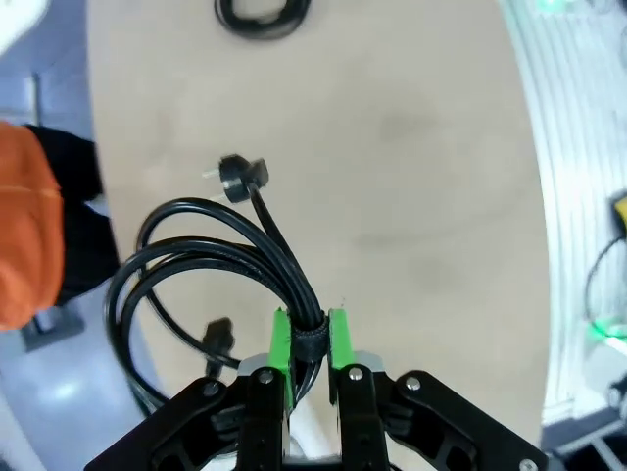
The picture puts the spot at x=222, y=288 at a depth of 18.4 inches.
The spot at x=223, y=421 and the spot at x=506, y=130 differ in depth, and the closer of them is the spot at x=223, y=421.
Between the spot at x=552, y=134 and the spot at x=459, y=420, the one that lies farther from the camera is the spot at x=552, y=134.
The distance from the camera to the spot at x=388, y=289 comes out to 17.2 inches.
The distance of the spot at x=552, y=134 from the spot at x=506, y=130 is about 8.5 inches.
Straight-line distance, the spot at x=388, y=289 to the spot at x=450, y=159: 7.0 inches.
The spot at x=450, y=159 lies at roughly 15.7 inches from the camera.
